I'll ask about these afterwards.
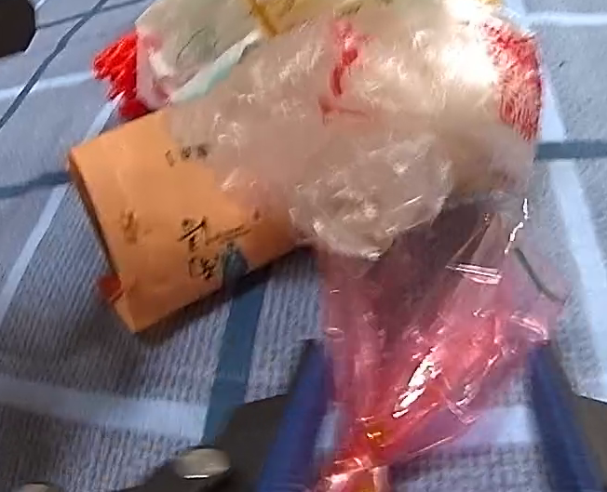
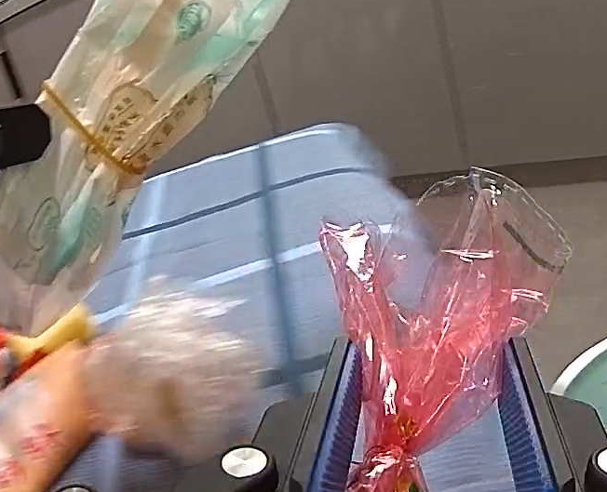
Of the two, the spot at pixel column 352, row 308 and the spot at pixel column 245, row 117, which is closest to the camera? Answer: The spot at pixel column 352, row 308 is closer to the camera.
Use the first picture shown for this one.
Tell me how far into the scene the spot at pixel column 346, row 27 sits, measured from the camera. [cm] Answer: Close to 13.7 cm.
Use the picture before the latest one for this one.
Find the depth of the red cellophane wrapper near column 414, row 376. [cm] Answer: It's roughly 12.5 cm from the lens.
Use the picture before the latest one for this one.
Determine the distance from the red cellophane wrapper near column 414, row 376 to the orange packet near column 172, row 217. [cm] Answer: The distance is about 8.0 cm.
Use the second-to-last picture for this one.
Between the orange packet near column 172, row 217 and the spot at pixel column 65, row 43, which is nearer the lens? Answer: The orange packet near column 172, row 217, it seems.
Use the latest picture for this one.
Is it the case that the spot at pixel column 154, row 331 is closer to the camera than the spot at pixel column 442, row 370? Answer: no
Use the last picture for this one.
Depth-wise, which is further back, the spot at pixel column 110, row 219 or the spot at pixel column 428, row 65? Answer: The spot at pixel column 428, row 65 is the farther one.
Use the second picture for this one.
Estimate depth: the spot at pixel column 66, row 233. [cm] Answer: Estimated at 18.6 cm.
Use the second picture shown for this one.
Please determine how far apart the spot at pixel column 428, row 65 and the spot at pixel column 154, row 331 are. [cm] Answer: They're about 102.4 cm apart.
